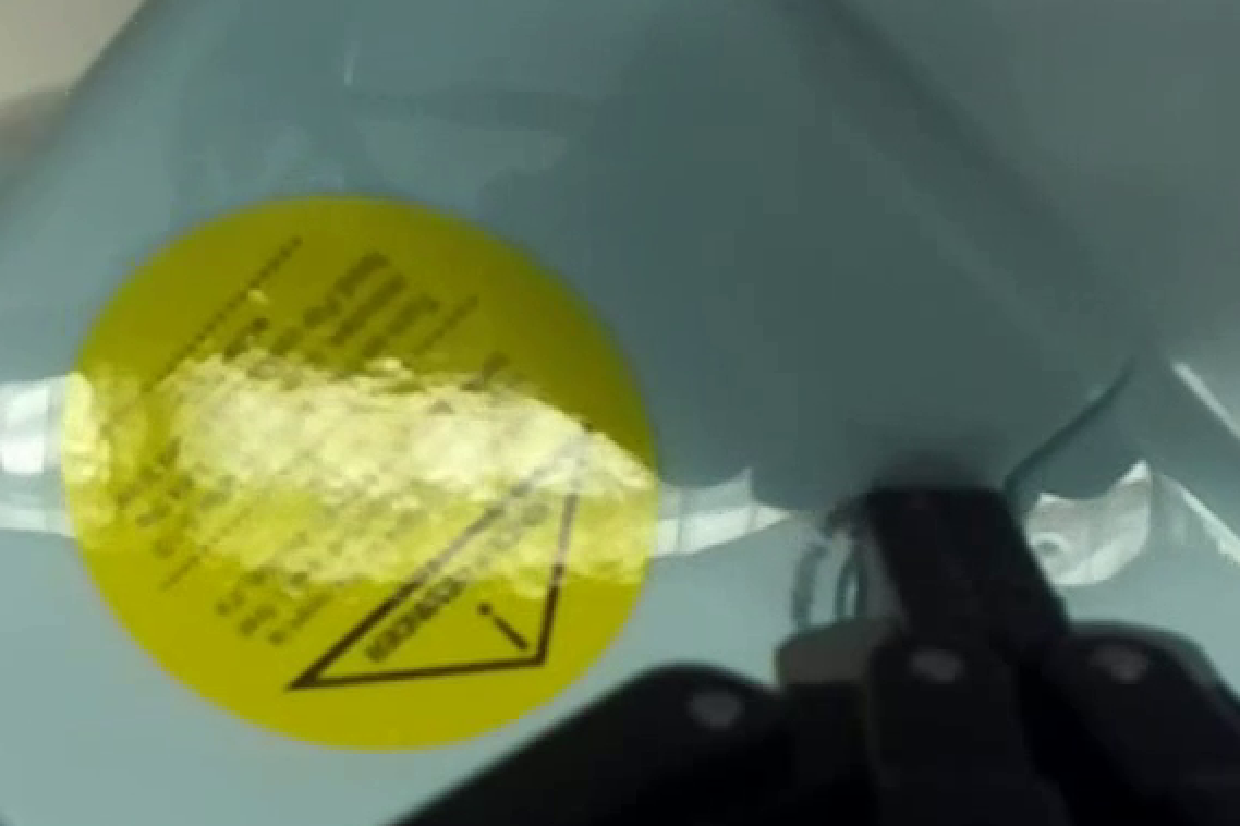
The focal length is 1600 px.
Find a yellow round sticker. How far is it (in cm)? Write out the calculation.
Position in the image: (362, 476)
Edges: (100, 318), (620, 630)
Span in the image = sqrt((620 - 100)^2 + (630 - 318)^2) = 606 px
Actual span ≈ 6.5 cm
Distance = focal length * actual span / span in the image = 1600 * 6.5 / 606 = 17.2 cm
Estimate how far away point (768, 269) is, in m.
0.162
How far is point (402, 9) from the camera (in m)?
0.154
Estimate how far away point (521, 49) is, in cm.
15.5
